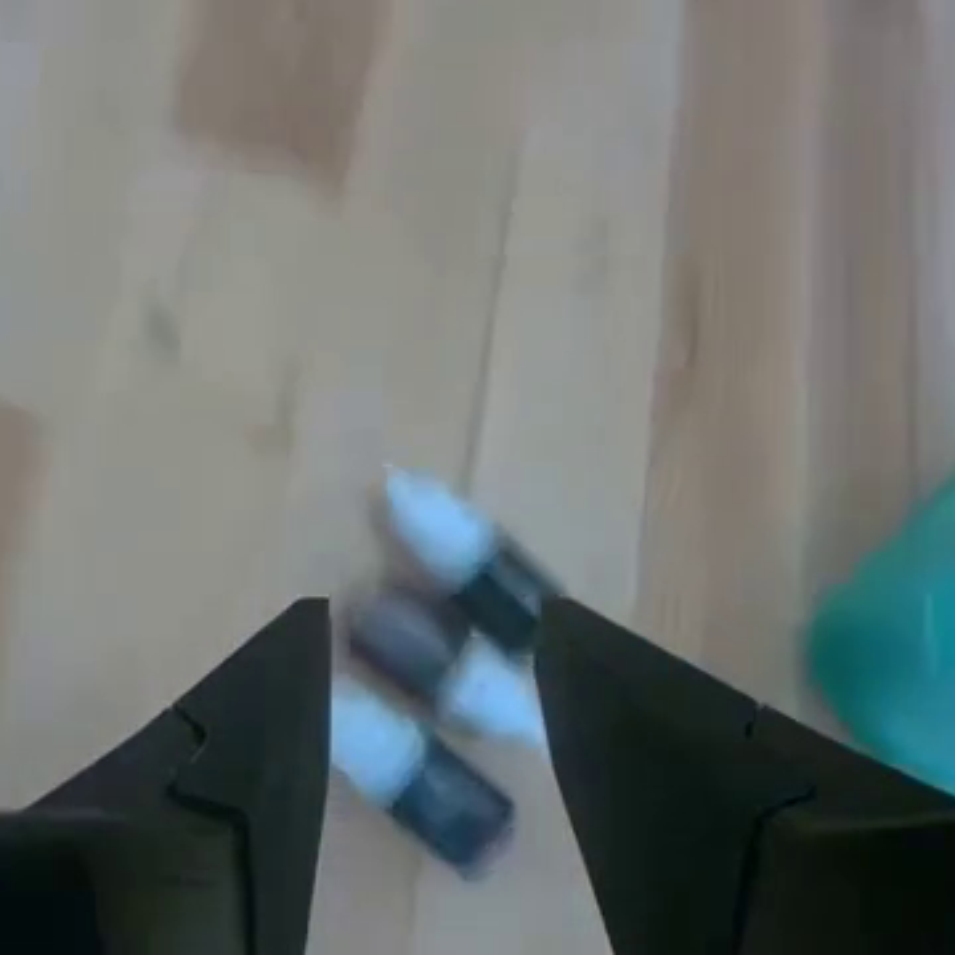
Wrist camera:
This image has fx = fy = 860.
**Question:** wrist camera vertical offset from the gripper's centerline to the bottles at pixel (x=431, y=664)
(in m) Just the number. Use signs: + is down.
**Answer:** +0.042

**Question:** Approach-axis distance from fingertips to the bottles at pixel (x=431, y=664), please. (in m) Just the number.
**Answer:** 0.057

